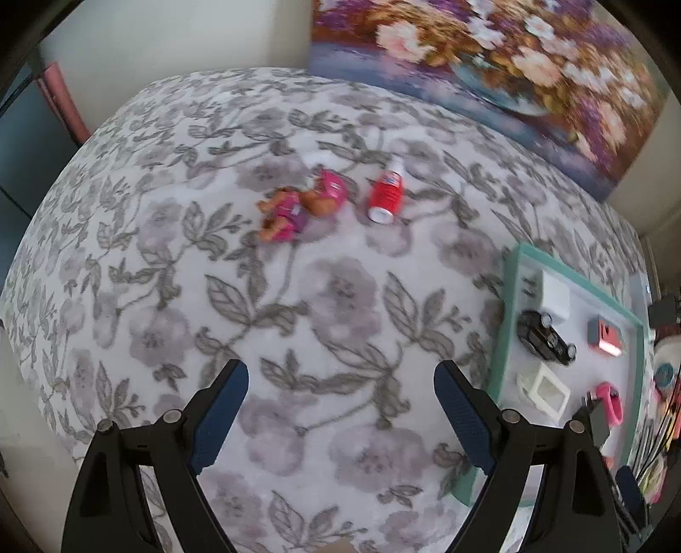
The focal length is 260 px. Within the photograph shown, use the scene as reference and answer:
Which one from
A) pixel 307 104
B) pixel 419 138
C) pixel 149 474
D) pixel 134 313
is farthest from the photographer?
pixel 307 104

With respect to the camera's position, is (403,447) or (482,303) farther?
(482,303)

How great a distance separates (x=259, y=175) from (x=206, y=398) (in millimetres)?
234

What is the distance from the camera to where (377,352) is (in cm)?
19.1

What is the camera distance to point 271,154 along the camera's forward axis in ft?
0.838

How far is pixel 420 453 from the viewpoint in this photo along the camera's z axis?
0.542ft

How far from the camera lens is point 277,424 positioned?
0.559 ft

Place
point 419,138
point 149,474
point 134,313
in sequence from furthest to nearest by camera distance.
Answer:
point 419,138 → point 134,313 → point 149,474

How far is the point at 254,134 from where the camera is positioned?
272mm

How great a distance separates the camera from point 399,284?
210mm

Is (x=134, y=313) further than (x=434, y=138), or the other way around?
(x=434, y=138)

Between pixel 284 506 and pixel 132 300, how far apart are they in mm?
227

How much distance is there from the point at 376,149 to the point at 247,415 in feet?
0.955

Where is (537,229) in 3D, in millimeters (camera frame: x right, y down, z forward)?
(236, -74, 239)

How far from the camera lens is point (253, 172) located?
0.803 feet

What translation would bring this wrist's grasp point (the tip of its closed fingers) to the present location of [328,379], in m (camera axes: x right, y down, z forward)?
(-0.008, 0.029, 0.053)

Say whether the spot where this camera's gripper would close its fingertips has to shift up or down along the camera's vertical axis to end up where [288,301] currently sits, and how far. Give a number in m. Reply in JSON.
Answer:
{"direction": "up", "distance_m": 0.027}

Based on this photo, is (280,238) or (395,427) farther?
(280,238)

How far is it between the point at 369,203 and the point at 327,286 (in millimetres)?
83

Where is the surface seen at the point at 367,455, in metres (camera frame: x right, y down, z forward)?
(0.020, 0.120, 0.165)

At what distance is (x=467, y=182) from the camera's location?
252 millimetres

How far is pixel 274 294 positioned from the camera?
204 mm

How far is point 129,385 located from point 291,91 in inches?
17.16

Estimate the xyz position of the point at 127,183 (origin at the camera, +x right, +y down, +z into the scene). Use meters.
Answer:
(-0.292, -0.151, 0.248)

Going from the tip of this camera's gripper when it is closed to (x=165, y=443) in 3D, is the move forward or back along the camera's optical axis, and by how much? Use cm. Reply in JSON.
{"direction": "back", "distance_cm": 7.5}

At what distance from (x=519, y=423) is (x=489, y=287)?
0.176 metres

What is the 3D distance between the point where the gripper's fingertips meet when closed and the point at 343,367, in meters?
0.060
